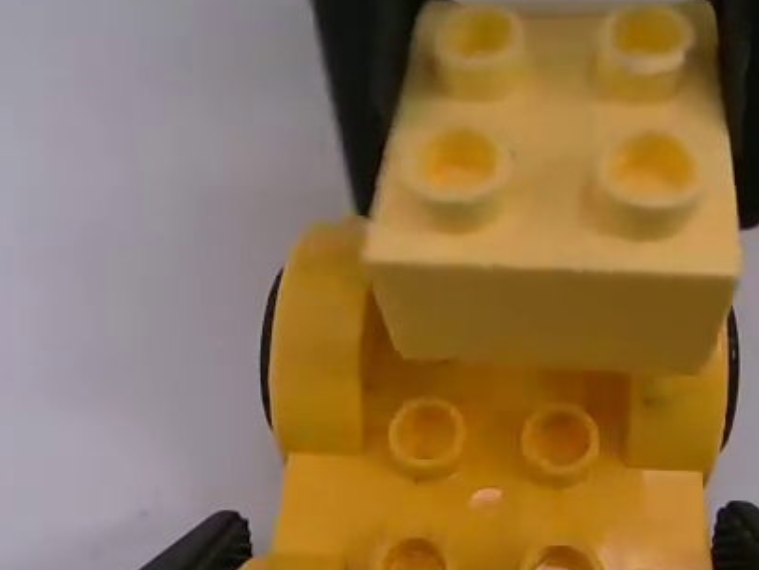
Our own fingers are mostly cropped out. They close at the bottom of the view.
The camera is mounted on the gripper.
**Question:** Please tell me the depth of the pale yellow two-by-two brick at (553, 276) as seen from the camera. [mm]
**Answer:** 62 millimeters

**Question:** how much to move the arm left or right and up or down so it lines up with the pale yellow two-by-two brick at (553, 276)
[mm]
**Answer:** right by 6 millimeters / up by 46 millimeters

